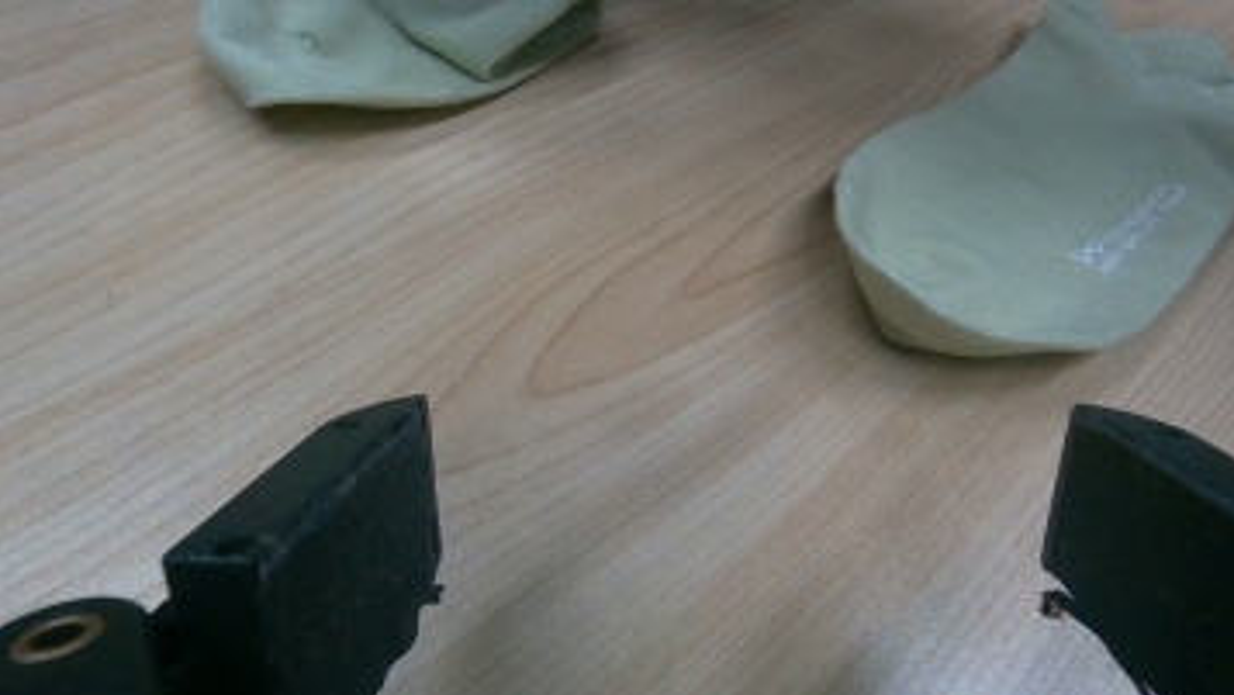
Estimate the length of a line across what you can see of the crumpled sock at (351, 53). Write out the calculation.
True size ~ 8.0 cm
Endpoints: (205, 53), (565, 53)
Size in the image = 565 - 205 = 360 px
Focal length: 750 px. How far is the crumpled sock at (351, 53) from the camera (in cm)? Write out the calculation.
Depth = focal length * true size / size in the image = 750 * 8.0 / 360 = 16.7 cm
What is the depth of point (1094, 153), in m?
0.208
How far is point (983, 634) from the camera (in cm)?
12.4
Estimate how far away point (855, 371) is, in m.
0.151
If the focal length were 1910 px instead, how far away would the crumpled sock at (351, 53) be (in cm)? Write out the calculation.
Depth = focal length * true size / size in the image = 1910 * 8.0 / 360 = 42.4 cm
